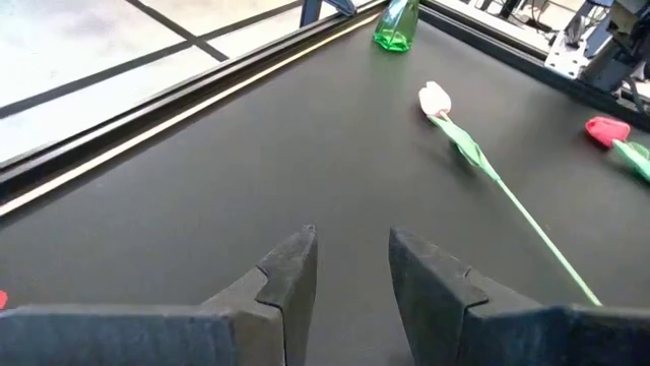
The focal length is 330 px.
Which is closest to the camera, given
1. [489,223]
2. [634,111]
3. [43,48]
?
[489,223]

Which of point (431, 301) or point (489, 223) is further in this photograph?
point (489, 223)

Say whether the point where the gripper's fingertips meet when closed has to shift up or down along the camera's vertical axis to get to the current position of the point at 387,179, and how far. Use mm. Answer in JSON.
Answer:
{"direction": "up", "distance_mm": 25}

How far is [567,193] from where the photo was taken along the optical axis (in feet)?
1.178

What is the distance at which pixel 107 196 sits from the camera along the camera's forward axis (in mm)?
259

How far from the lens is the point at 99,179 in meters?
0.267

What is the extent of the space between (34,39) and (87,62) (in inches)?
13.30

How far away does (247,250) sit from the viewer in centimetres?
25.2

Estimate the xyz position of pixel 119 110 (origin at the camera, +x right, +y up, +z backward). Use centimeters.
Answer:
(-19.1, 6.9, -30.0)

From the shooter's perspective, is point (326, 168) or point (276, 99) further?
point (276, 99)

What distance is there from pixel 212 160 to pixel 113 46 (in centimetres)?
196.4

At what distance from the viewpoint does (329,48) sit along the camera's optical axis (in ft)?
1.510

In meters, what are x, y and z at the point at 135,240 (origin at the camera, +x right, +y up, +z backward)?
(-0.141, -0.040, -0.241)

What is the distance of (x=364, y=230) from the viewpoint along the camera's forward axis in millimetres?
283

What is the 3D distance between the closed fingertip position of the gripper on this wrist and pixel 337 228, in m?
0.171

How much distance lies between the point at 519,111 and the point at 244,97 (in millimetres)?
365

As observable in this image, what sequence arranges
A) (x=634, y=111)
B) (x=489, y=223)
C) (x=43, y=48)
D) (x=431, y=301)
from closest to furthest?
(x=431, y=301) < (x=489, y=223) < (x=634, y=111) < (x=43, y=48)

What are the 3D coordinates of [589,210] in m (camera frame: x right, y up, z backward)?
(0.280, -0.027, -0.348)

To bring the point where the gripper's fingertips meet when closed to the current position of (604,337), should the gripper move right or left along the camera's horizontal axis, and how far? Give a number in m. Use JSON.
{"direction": "right", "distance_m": 0.020}

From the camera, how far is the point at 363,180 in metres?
0.318

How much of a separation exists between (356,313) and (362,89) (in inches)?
10.87

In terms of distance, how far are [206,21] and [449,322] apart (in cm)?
245.7

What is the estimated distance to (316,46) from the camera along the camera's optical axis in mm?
456

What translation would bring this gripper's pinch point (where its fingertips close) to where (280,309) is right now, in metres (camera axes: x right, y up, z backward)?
(-0.018, -0.002, 0.053)

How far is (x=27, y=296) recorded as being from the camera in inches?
8.12

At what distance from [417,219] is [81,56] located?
6.711 ft

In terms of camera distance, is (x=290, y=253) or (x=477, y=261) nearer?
(x=290, y=253)
